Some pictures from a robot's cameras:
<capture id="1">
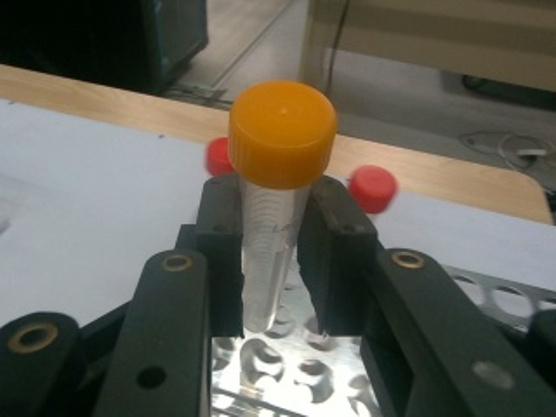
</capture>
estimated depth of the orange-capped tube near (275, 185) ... 2.8 in
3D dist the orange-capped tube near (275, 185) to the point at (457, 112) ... 81.9 in
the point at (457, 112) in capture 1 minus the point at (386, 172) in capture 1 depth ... 68.2 in
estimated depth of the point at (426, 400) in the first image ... 2.2 in
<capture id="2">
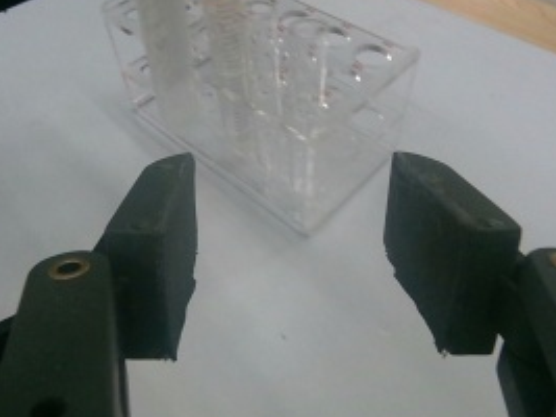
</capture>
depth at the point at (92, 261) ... 2.9 in
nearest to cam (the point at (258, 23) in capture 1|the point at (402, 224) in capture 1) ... the point at (402, 224) in capture 1
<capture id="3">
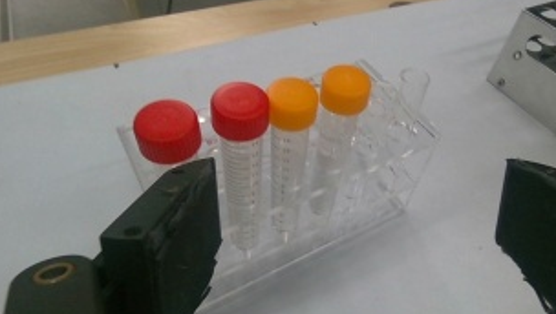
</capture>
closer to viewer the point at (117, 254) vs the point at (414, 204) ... the point at (117, 254)
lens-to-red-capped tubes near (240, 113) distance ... 5.5 in
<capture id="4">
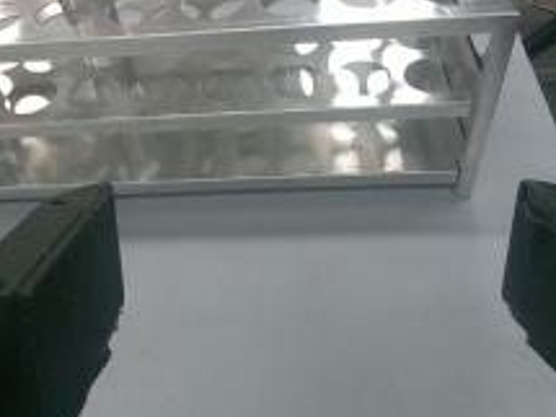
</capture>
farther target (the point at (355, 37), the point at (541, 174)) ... the point at (541, 174)
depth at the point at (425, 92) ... 7.7 in
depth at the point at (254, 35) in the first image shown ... 93.4 in
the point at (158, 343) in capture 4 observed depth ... 7.1 in
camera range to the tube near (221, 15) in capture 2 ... 7.2 in
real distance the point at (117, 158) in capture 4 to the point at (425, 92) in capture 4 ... 4.8 in
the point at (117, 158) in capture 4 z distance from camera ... 9.0 in
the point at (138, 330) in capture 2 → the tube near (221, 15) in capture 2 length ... 5.7 in
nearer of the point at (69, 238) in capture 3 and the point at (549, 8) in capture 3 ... the point at (69, 238) in capture 3
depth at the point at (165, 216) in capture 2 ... 3.1 in
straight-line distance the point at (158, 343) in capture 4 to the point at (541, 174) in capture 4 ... 6.2 in
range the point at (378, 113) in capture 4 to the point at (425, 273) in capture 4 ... 2.2 in
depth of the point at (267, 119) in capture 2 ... 7.8 in
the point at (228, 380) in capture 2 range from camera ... 7.7 in
